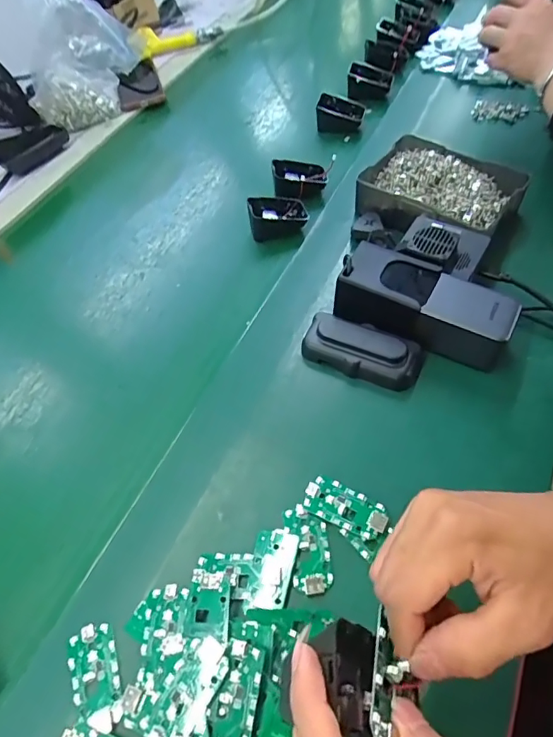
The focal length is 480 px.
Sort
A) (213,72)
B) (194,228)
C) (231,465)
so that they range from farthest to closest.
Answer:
(213,72), (194,228), (231,465)

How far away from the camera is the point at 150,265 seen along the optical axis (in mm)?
585

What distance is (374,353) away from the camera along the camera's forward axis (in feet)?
1.42

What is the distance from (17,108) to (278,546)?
0.84 m

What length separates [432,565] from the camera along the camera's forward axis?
0.21 metres

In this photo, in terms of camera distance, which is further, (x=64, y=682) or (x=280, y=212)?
(x=280, y=212)

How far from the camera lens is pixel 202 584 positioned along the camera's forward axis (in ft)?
1.12

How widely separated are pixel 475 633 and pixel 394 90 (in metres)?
0.77

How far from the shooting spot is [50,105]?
31.15 inches

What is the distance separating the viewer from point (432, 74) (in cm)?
78.3

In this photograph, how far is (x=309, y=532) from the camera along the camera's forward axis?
0.37 m

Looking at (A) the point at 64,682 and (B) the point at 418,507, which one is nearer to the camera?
(B) the point at 418,507

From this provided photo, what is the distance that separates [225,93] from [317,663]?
3.531ft

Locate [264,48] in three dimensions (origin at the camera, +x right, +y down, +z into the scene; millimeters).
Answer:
(-26, -675, 1021)

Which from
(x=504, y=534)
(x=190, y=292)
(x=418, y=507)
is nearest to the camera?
(x=504, y=534)

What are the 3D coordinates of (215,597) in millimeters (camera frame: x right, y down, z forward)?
(-42, 158, 335)

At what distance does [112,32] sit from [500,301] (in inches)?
27.23

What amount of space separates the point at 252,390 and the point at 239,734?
0.28 meters

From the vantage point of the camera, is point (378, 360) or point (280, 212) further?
point (280, 212)

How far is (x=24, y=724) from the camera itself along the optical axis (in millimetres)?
321

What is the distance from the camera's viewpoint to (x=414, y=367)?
1.434 feet

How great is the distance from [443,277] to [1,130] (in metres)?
0.80

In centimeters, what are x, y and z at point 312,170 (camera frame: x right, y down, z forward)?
(4.7, -25.7, 62.7)
